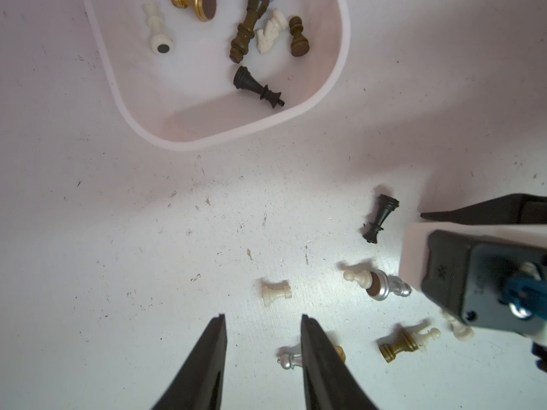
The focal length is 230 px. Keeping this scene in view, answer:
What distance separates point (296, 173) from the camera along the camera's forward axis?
0.717ft

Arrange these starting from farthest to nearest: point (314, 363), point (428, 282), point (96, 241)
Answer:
point (96, 241) → point (428, 282) → point (314, 363)

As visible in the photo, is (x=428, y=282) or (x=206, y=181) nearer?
(x=428, y=282)

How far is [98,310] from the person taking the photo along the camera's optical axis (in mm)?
233

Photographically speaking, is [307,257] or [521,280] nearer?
[521,280]

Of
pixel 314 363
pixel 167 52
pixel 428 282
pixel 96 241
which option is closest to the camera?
pixel 314 363

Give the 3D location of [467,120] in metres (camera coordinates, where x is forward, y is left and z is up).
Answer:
(0.214, -0.174, 0.071)

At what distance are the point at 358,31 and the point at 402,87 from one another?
6.2 centimetres

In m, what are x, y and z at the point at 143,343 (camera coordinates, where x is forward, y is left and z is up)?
(0.235, 0.137, -0.136)

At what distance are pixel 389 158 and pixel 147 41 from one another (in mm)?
245

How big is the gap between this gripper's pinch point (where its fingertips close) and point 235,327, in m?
0.156

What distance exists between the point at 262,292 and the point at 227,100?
176 millimetres

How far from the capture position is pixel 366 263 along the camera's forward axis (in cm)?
22.7

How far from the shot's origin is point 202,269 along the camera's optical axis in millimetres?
227

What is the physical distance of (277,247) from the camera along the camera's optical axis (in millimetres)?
225

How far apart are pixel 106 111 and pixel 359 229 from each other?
0.268 metres

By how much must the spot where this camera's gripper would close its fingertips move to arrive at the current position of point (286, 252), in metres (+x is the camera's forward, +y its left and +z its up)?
(0.129, -0.018, 0.006)

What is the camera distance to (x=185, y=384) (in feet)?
0.200

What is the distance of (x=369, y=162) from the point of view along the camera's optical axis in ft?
0.714

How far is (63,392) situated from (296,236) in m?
0.303

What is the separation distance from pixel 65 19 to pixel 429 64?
0.343 m

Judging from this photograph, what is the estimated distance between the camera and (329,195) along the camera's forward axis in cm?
22.0

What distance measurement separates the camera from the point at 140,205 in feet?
0.729

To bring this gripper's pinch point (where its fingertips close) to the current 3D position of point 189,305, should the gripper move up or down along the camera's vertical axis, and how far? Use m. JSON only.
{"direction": "down", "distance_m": 0.047}

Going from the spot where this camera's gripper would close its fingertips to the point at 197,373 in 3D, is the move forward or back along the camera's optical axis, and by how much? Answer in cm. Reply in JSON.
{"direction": "back", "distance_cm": 3.2}

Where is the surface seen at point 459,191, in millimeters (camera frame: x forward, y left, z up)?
(220, -170, 12)

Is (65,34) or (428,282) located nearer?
(428,282)
